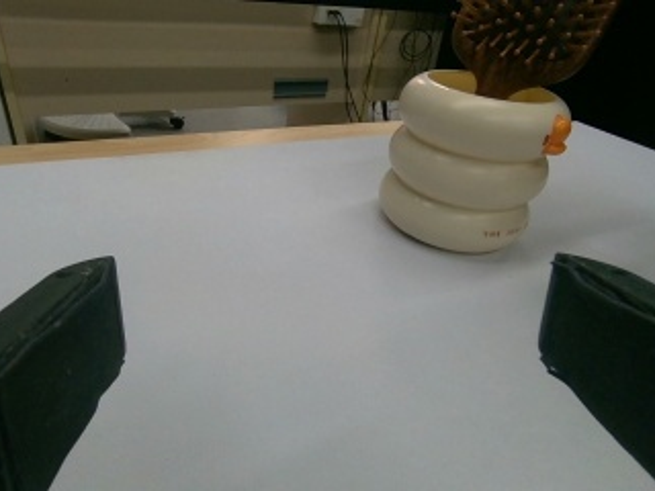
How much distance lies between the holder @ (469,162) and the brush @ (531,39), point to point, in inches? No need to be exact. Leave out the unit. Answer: 3
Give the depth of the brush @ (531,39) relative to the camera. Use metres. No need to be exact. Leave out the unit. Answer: 0.27
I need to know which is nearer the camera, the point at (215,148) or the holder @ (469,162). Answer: holder @ (469,162)
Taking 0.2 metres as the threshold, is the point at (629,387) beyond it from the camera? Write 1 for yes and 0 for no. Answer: 0
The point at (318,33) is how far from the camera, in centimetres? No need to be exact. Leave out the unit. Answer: 147
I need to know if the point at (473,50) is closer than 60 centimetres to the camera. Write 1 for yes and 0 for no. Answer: 1
